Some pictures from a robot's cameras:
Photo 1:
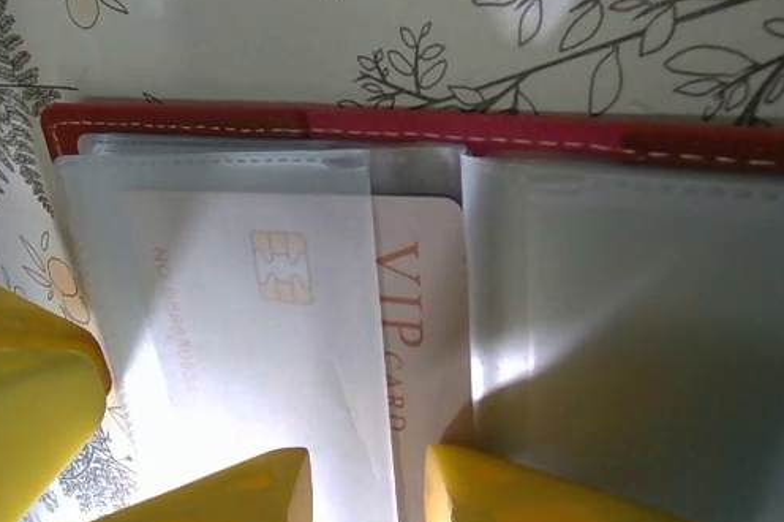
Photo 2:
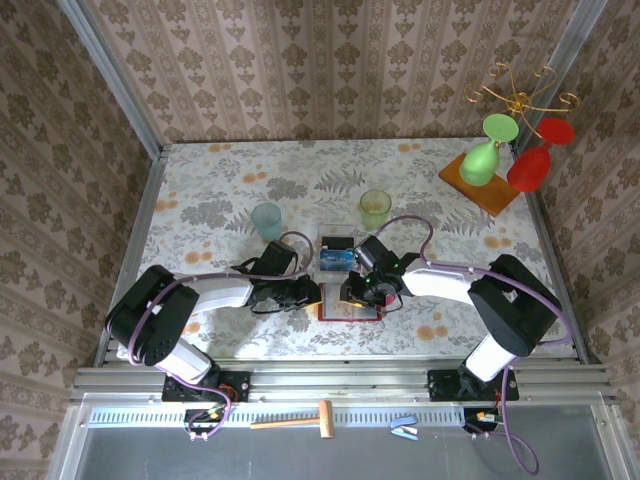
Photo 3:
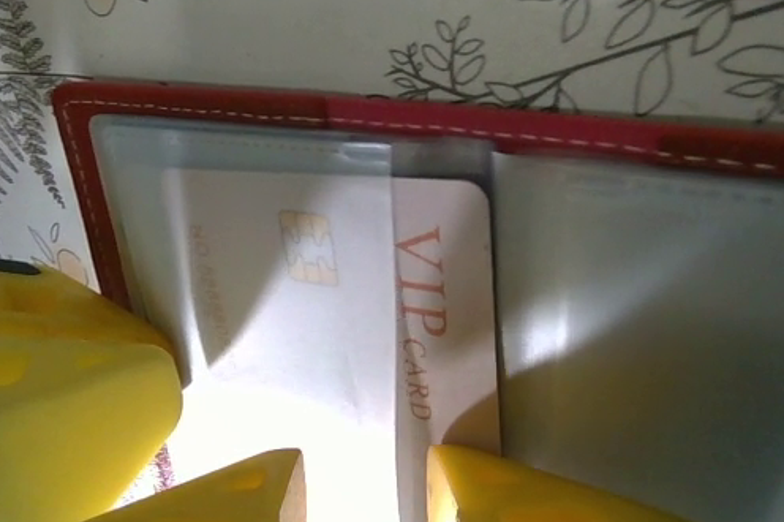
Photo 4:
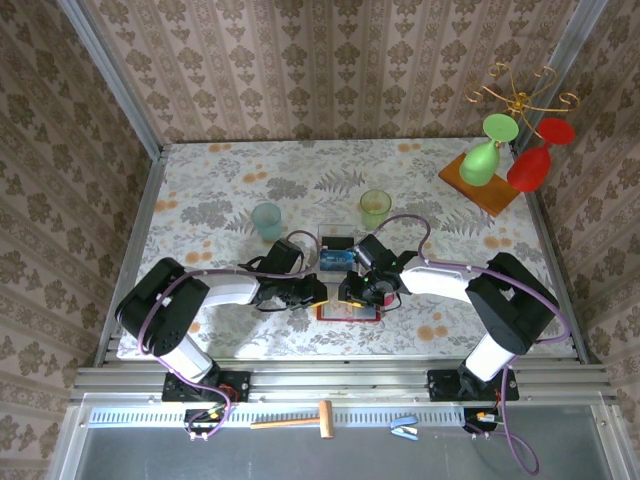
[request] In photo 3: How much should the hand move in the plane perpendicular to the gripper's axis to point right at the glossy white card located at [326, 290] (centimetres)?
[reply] left: 0.7 centimetres / up: 2.5 centimetres
